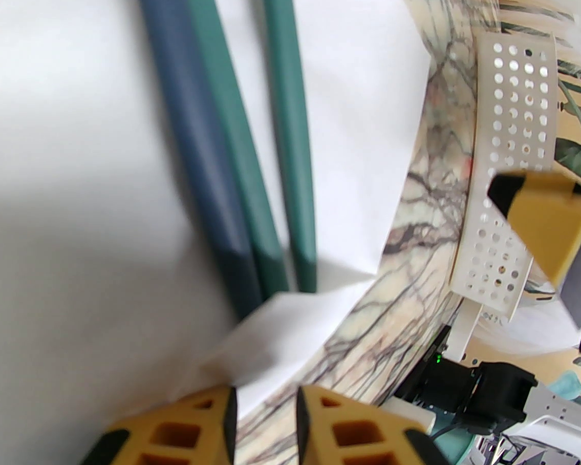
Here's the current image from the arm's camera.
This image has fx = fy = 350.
- Does the camera see the white paper napkin at <46, 130> from a shorter distance than the spot at <134, 314>? True or false?
= true
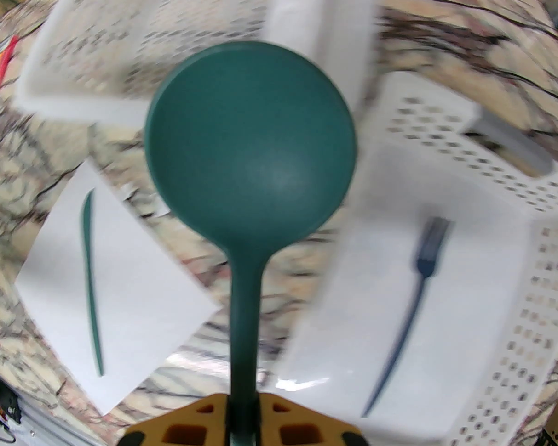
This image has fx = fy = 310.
- Does the camera see the spoon at <251, 141> from a shorter distance than the spot at <86, 393>? True or false?
= true
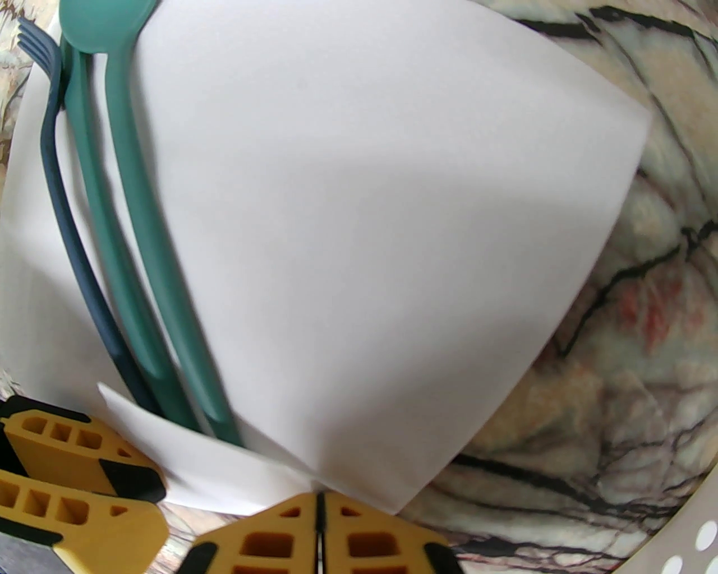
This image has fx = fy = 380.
- Does the camera see the paper napkin at <364, 224> from a shorter distance than the spot at <133, 470>? True or false?
= true
